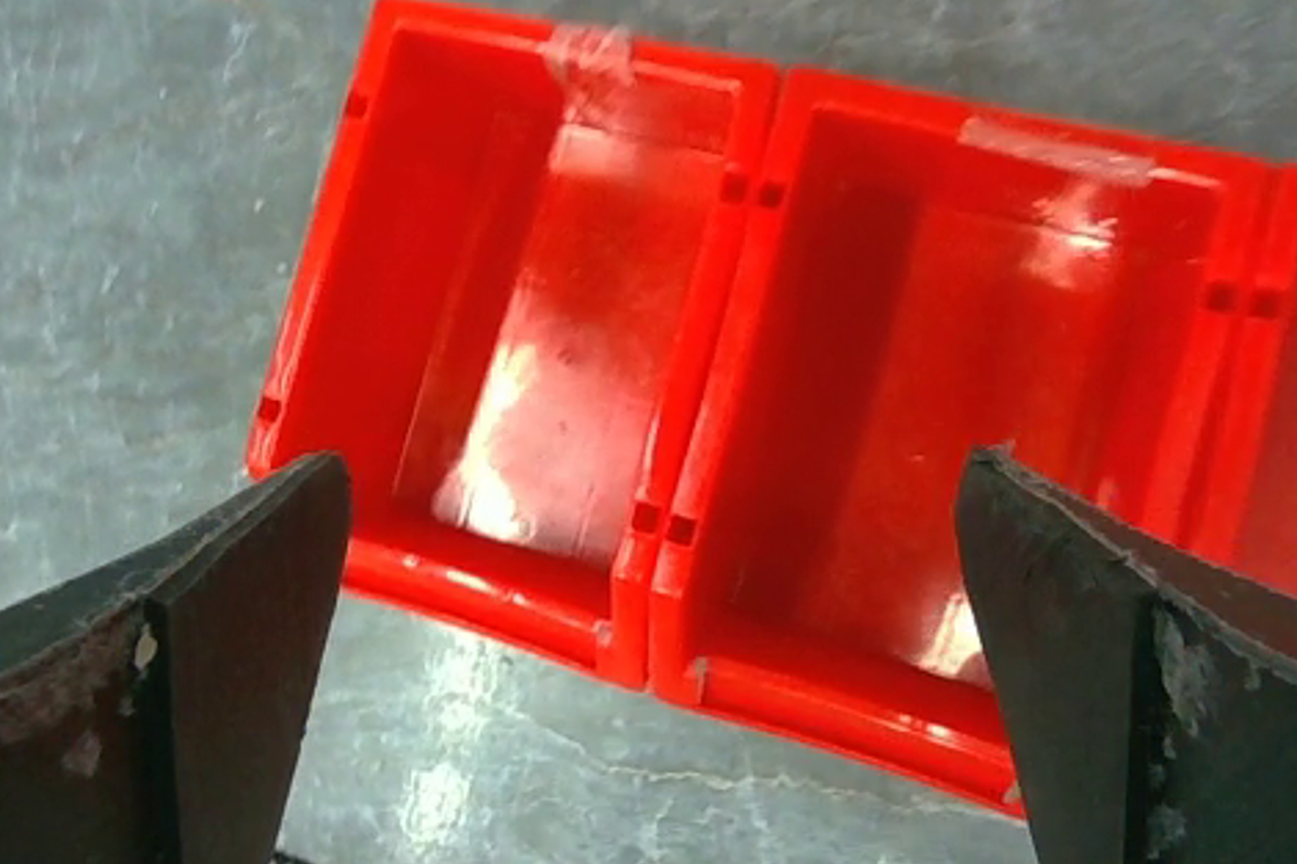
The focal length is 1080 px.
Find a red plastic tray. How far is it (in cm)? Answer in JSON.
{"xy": [517, 263], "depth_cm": 37.0}
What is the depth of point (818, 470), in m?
0.34
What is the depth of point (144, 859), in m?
0.09
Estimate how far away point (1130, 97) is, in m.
0.34
